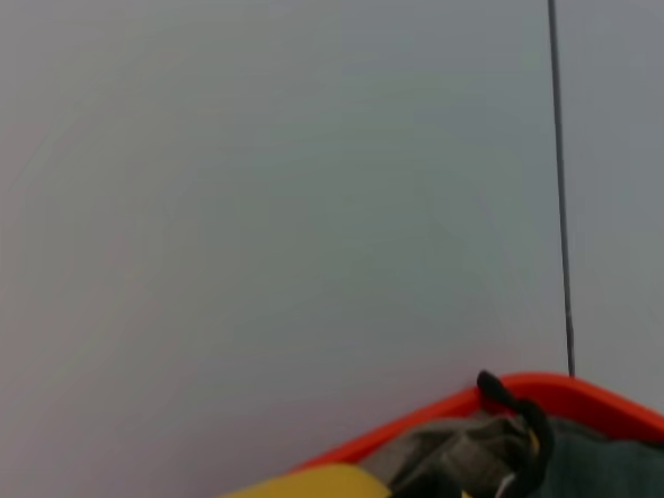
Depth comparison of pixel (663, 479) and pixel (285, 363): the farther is pixel (285, 363).
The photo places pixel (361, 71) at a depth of 35.1 cm.
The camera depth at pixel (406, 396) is 39.4 cm.
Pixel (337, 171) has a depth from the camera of 35.5 cm.
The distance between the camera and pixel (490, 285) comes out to 40.0 cm.
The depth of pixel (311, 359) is 36.8 cm.
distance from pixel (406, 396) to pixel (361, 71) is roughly 18.2 cm
